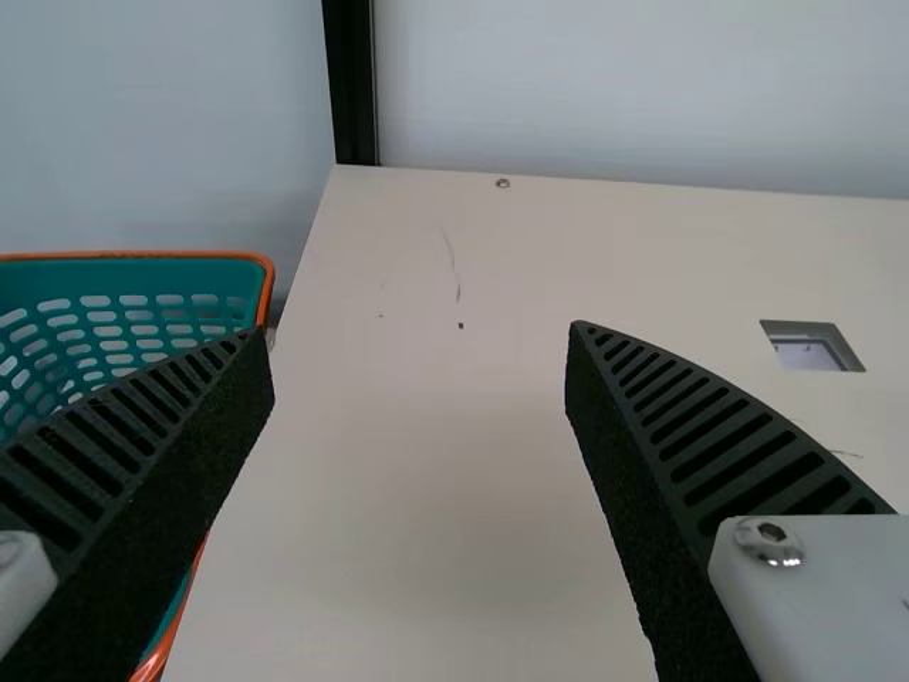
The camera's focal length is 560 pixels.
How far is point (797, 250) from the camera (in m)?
0.497
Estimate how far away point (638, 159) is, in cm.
60.0
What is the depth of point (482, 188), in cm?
53.4
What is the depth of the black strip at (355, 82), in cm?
50.9
